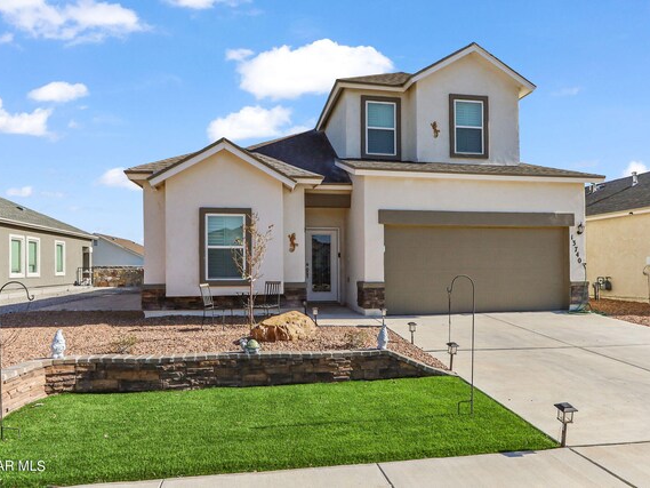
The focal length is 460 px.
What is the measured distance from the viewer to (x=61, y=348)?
654cm

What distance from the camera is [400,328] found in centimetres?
1019

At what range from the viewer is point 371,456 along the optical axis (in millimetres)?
4350

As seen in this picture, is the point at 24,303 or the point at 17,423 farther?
the point at 24,303

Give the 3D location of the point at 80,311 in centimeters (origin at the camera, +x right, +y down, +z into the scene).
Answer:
(-689, 190, 1300)

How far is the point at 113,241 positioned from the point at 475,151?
28.9m

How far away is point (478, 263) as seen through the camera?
41.4 ft

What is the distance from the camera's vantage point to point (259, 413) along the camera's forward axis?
5453 mm

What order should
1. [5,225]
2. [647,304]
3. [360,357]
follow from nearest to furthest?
[360,357] < [647,304] < [5,225]

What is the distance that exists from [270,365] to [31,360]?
10.9 feet

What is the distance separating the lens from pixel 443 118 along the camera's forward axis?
13.8 metres

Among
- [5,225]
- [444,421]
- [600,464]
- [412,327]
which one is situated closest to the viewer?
[600,464]

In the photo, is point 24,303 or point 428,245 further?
point 24,303

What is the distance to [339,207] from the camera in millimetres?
13151

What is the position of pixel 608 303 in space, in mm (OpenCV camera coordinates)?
(9625, 2015, 15414)

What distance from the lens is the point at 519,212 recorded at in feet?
41.4

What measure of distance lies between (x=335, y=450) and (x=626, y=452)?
2.85m

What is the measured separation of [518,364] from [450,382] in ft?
5.65

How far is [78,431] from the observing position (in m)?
4.95

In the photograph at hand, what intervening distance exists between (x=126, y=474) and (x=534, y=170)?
12.5 m

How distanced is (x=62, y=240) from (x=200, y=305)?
58.7 ft

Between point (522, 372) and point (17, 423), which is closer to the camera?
point (17, 423)

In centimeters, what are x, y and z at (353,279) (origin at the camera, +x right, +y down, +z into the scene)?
(81, 100, 1288)
